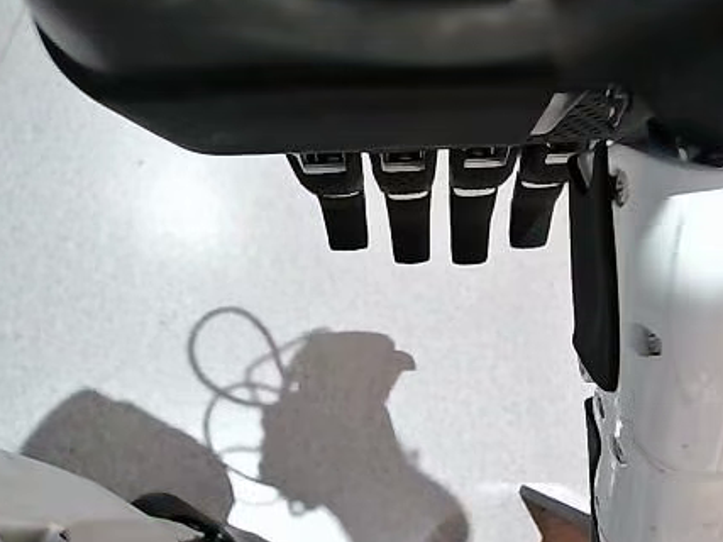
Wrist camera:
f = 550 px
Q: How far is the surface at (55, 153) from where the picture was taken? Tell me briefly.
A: The surface at (55, 153) lies at roughly 60.5cm from the camera.
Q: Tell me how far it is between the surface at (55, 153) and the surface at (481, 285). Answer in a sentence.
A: The real-world distance between the surface at (55, 153) and the surface at (481, 285) is approximately 46.2cm.
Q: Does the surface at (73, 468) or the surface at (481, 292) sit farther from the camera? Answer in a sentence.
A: Between the surface at (73, 468) and the surface at (481, 292), the greater distance from the camera belongs to the surface at (481, 292).
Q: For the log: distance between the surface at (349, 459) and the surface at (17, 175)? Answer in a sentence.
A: The segment joining the surface at (349, 459) and the surface at (17, 175) has a length of 42.6cm.
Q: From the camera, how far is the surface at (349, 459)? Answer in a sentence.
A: In camera coordinates, the surface at (349, 459) has a depth of 52.1cm.
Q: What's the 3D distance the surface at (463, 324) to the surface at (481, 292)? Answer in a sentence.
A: As the crow flies, the surface at (463, 324) to the surface at (481, 292) is 4.7cm.
